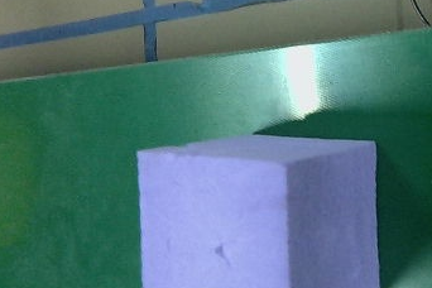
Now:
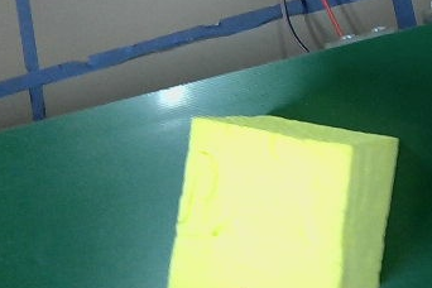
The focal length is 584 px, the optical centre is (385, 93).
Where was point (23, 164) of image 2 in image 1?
[123, 105]
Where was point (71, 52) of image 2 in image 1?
out of view
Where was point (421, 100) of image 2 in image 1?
out of view
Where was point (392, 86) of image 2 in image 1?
out of view
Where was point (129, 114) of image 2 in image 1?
[229, 69]
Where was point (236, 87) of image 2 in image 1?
[343, 57]
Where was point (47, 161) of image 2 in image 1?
[145, 105]
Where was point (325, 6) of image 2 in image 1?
out of view
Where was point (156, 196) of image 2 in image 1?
hidden
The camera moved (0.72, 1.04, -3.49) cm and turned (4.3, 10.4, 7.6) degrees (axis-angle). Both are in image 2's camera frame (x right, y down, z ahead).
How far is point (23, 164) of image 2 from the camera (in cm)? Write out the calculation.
Same point in image 1: (123, 105)
Lens distortion: small
Without the rotation = (123, 105) rotated by (-4.3, -10.4, -7.6) degrees = (-12, 199)
Shift in x = -12 - 23 = -35 px
Pixels from centre = -12 - 385 = -397 px
Depth = (focal length * move right - pixels from centre * move ahead) / shift = (584 * 0.72 - (-397) * (-3.49)) / (-35) = (420.48 - 1385.53) / (-35) = -965.05 / (-35) = 27.6 cm
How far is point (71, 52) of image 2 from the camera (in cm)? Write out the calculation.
Same point in image 1: out of view, so can't triangulate
Estimated depth ≈ 35.8 cm
